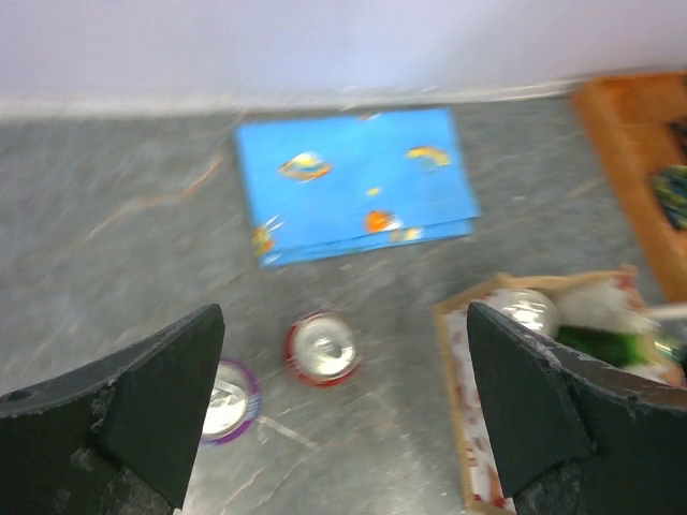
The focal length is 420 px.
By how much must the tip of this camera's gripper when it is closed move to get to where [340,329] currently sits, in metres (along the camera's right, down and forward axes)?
(-0.005, 0.043, 0.204)

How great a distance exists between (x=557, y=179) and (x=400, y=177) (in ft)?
0.803

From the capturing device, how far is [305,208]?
49.2 centimetres

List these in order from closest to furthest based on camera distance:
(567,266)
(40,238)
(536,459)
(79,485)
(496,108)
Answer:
1. (79,485)
2. (536,459)
3. (40,238)
4. (567,266)
5. (496,108)

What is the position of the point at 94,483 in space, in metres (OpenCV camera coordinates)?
(-0.045, 0.040, 0.074)

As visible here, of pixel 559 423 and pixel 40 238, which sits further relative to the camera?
pixel 40 238

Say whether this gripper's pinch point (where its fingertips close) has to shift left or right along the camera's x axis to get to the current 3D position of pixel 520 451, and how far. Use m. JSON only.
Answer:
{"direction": "right", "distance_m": 0.045}

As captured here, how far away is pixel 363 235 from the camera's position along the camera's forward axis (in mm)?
499

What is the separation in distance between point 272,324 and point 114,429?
1.240 ft

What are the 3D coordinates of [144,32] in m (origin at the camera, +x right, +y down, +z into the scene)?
(-0.206, -0.225, 0.416)

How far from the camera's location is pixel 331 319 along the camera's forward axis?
0.355 meters

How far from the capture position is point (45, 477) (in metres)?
0.063

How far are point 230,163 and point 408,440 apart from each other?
375 mm

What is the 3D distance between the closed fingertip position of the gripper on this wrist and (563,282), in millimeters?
305

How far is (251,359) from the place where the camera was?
43.7 cm

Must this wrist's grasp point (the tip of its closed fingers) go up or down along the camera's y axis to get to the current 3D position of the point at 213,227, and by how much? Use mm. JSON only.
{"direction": "up", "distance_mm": 52}

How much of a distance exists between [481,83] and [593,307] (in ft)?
1.154

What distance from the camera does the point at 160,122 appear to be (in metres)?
0.502

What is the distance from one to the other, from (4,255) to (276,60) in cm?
35.3

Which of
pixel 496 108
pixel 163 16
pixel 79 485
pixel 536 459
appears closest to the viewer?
pixel 79 485

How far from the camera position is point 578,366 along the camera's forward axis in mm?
88

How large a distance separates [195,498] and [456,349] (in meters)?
0.295

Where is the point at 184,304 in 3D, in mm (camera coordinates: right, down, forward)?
(-175, 50, 442)

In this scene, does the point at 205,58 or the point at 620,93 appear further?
the point at 620,93

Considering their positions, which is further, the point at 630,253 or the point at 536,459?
the point at 630,253

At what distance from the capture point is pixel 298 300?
1.534ft

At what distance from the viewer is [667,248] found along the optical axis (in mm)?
550
